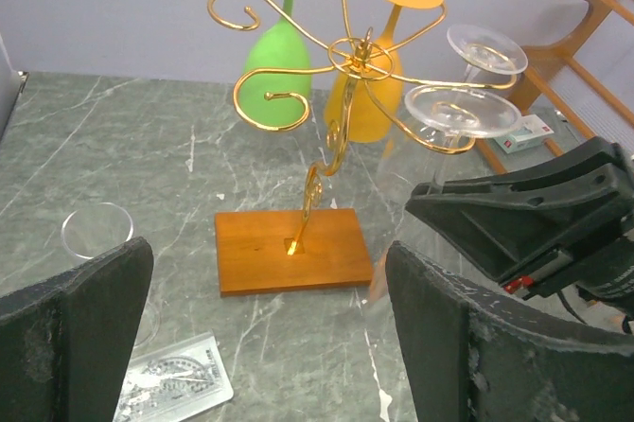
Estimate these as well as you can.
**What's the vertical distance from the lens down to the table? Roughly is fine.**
50 centimeters

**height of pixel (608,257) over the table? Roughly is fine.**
33 centimeters

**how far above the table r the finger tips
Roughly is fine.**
37 centimeters

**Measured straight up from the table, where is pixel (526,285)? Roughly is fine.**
29 centimeters

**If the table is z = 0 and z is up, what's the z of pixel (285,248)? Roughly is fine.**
2 centimeters

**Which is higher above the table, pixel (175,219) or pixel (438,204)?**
pixel (438,204)

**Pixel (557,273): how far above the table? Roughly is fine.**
31 centimeters

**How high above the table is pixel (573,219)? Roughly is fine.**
34 centimeters

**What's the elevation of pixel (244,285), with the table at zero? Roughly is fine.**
2 centimeters

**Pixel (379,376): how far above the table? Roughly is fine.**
0 centimeters

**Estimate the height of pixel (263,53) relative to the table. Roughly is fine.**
26 centimeters

